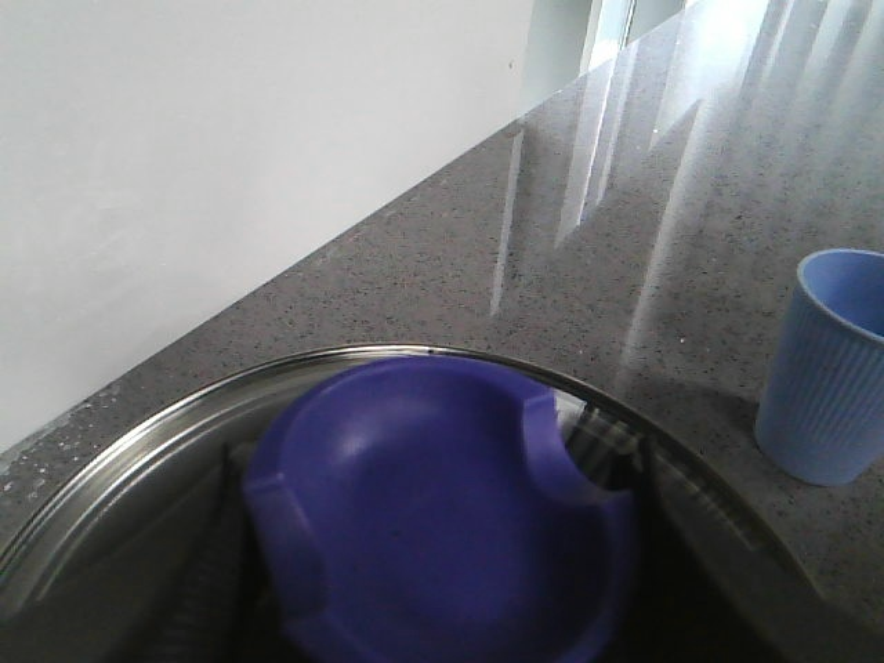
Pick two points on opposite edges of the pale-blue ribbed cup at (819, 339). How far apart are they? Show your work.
Actual size ≈ 12.2 cm
Opposite edges: (819, 252), (819, 484)
Size in the image = 484 - 252 = 232 px
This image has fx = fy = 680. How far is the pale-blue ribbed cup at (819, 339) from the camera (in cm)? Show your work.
Distance from the camera = focal length * actual size / size in the image = 680 * 12.2 / 232 = 35.8 cm
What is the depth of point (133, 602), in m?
0.075
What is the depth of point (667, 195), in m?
0.631
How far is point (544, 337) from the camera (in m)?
0.456
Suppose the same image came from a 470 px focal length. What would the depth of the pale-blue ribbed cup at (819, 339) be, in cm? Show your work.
Distance from the camera = focal length * actual size / size in the image = 470 * 12.2 / 232 = 24.7 cm
